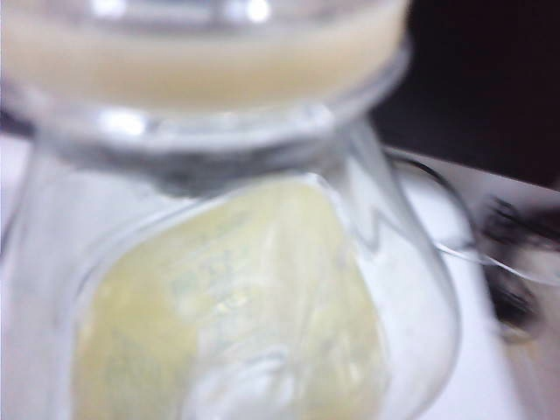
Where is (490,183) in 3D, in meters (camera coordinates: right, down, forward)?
(0.257, -0.032, 0.501)

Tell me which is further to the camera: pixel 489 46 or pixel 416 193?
pixel 416 193

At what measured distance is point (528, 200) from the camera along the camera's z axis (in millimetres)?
507

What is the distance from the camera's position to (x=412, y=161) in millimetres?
503

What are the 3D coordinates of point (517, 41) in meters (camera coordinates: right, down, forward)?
(0.179, -0.128, 0.306)

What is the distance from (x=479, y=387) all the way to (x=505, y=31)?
27.0 cm

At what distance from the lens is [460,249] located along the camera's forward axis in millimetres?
415

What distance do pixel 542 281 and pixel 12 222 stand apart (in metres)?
0.541

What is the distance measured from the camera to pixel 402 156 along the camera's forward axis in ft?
1.649

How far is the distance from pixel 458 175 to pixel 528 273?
0.138 meters

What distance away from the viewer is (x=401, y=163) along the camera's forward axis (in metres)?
0.505

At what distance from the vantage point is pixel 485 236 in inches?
18.02

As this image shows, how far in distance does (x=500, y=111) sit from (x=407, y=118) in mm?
76

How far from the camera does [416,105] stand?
13.98 inches

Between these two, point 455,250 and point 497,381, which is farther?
point 455,250

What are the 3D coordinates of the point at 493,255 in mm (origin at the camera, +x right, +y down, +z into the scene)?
(235, 53, 451)

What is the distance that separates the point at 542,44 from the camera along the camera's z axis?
0.303 meters

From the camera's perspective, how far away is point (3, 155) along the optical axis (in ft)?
1.372

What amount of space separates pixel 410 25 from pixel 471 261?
23.5 centimetres

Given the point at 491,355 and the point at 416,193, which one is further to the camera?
the point at 416,193

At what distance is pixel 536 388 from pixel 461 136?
24.6 centimetres
